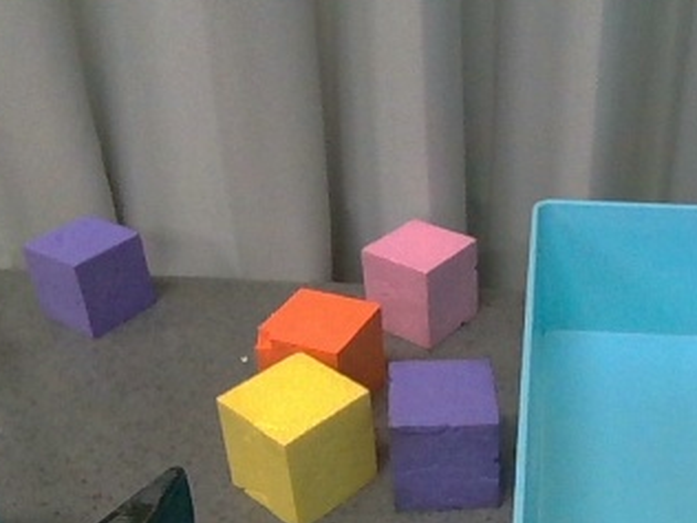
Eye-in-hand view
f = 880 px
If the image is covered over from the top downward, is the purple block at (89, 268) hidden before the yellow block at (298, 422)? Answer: yes
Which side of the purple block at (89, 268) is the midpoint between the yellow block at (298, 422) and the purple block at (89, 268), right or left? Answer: right
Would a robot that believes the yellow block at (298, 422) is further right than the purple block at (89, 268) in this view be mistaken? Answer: no
